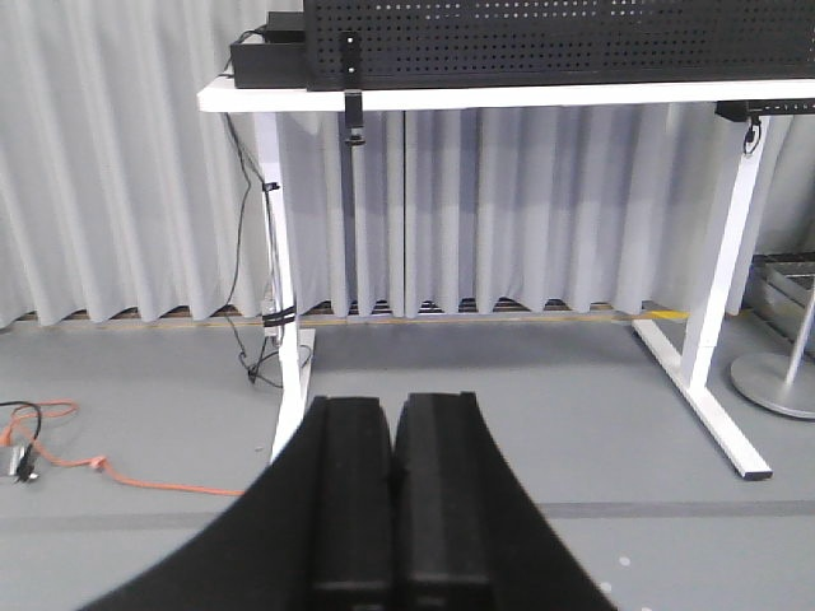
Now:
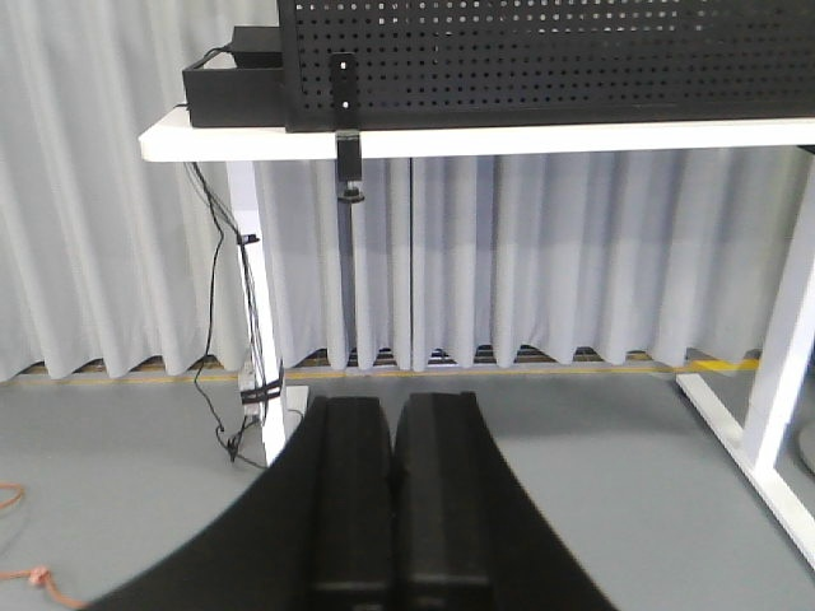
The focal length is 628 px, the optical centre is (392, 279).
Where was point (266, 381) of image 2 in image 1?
[284, 307]
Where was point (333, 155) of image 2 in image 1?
[341, 108]
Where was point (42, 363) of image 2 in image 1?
[84, 310]
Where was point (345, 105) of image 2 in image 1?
[351, 70]
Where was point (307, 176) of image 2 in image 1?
[316, 145]
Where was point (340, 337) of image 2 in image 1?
[343, 289]
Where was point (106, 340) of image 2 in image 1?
[140, 290]
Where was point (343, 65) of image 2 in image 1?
[350, 40]
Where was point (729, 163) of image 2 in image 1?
[676, 135]
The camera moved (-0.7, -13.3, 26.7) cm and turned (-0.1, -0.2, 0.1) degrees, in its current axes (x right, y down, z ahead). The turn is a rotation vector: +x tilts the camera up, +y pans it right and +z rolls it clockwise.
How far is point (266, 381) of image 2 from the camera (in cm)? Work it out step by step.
Same point in image 1: (284, 307)
Lens distortion: small
Without the rotation = (284, 307) rotated by (0.1, 0.2, -0.1) degrees = (286, 306)
Shift in y = 306 - 381 = -75 px
Pixels from centre = 306 - 279 = 27 px
Depth = (focal length * move down - pixels from centre * move ahead) / shift = (628 * (-13.3) - 27 * 26.7) / (-75) = (-8352.4 - 720.9) / (-75) = -9073.3 / (-75) = 121.0 cm
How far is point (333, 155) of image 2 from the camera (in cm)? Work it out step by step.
Same point in image 1: (341, 108)
Lens distortion: small
Without the rotation = (341, 108) rotated by (0.1, 0.2, -0.1) degrees = (343, 107)
Shift in y = 107 - 155 = -48 px
Pixels from centre = 107 - 279 = -172 px
Depth = (focal length * move down - pixels from centre * move ahead) / shift = (628 * (-13.3) - (-172) * 26.7) / (-48) = (-8352.4 - (-4592.4)) / (-48) = -3760 / (-48) = 78.3 cm
